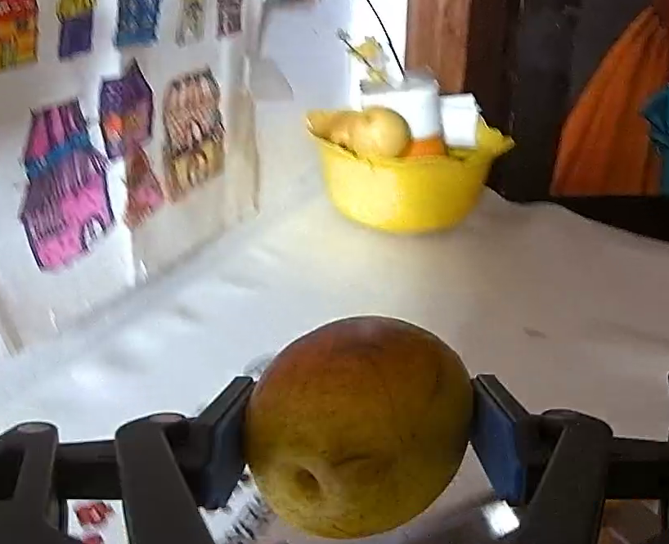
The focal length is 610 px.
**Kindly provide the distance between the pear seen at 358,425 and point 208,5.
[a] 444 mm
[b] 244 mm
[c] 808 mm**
a

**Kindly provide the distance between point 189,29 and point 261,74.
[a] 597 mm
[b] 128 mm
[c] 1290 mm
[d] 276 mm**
b

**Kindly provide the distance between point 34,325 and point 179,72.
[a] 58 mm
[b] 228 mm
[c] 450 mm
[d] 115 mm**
b

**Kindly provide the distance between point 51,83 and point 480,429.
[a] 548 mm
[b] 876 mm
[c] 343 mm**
c

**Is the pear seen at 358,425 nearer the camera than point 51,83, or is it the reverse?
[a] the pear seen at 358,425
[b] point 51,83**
a

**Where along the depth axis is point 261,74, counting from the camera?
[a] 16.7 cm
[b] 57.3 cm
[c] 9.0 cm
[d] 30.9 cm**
b

